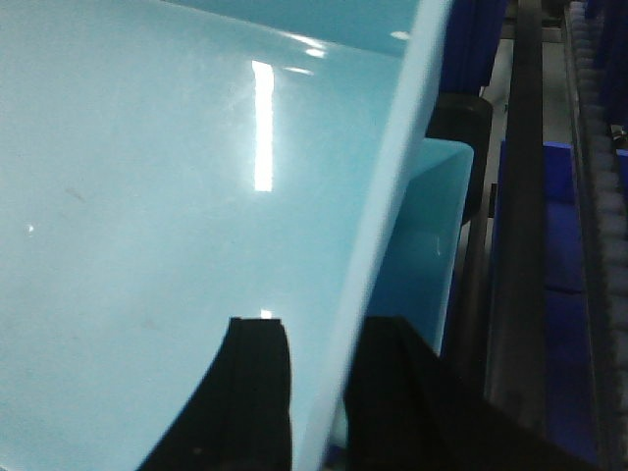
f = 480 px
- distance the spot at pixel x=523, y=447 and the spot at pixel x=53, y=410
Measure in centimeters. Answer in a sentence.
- The vector from the spot at pixel x=523, y=447 to the spot at pixel x=53, y=410 has a length of 19 centimeters.
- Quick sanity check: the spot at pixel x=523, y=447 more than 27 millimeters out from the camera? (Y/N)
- Y
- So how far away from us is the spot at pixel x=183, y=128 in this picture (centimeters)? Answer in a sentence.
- The z-distance from the camera to the spot at pixel x=183, y=128 is 21 centimeters.
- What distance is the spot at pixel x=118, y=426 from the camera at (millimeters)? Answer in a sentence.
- The estimated depth of the spot at pixel x=118, y=426 from the camera is 192 millimeters.
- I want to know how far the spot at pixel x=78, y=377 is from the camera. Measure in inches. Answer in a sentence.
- Relative to the camera, the spot at pixel x=78, y=377 sits at a depth of 8 inches.
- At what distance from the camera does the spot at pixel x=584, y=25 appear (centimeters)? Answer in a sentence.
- The range from the camera to the spot at pixel x=584, y=25 is 72 centimeters.
